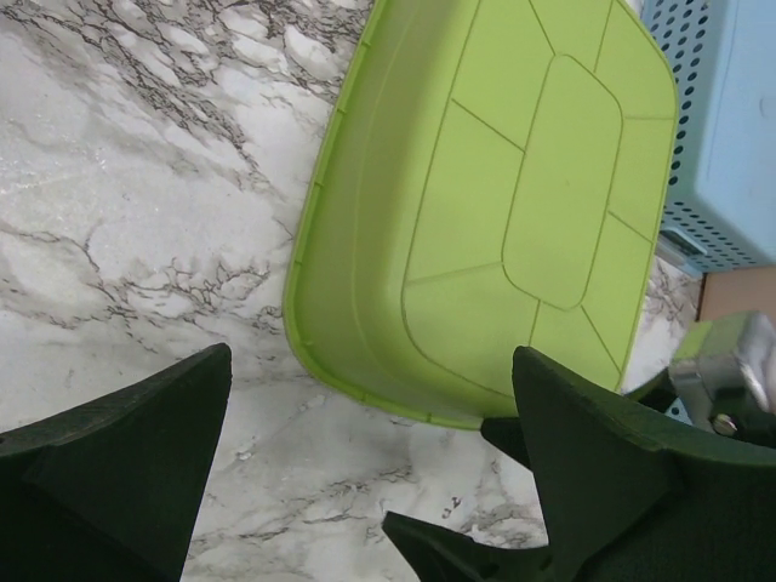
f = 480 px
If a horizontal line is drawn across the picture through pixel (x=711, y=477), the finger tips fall above it.
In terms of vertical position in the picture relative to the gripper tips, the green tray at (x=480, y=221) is further up.
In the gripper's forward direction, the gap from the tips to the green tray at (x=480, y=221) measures 4.7 in.
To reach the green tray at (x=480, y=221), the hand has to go right.
